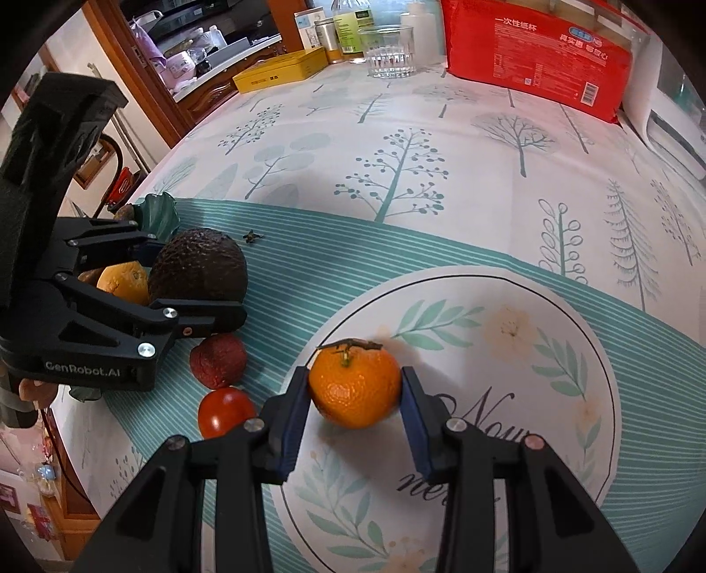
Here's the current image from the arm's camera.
**Question:** Reading this photo right to left, which comes first, the small orange fruit near <354, 377> or the yellow fruit near <126, 279>?
**Answer:** the small orange fruit

**Question:** For an observer opposite the camera and looking at it, does the small orange fruit near <354, 377> appear to the right of the yellow fruit near <126, 279>?
**Answer:** no

**Question:** Sorting the small orange fruit near <354, 377> and the yellow fruit near <126, 279> by pixel row counted from the top, largest first, which ends up first in the list: the small orange fruit near <354, 377> or the yellow fruit near <126, 279>?
**Answer:** the small orange fruit

